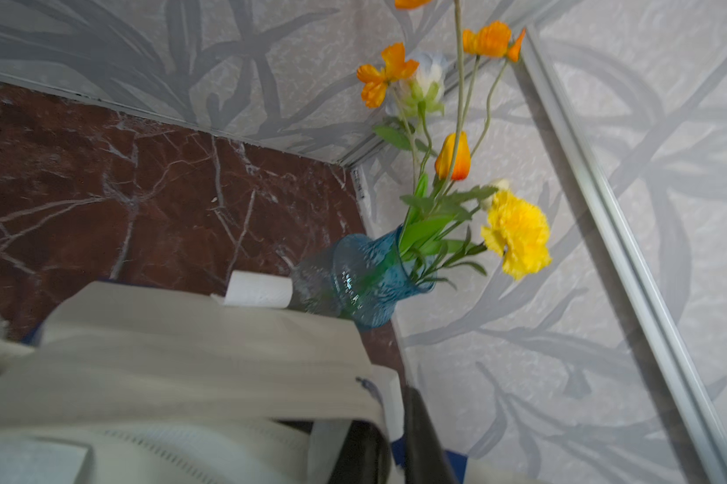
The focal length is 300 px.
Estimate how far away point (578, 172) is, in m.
0.402
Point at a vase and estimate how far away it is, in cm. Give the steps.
Location: (351, 282)
Edge pixels: (332, 245), (378, 326)
Size in the image = sqrt((378 - 332)^2 + (326 - 245)^2) = 93 px
Actual size ≈ 11.6 cm
Depth = focal length * actual size / size in the image = 300 * 11.6 / 93 = 37.4 cm
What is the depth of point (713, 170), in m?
0.355
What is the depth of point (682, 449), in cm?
37.3
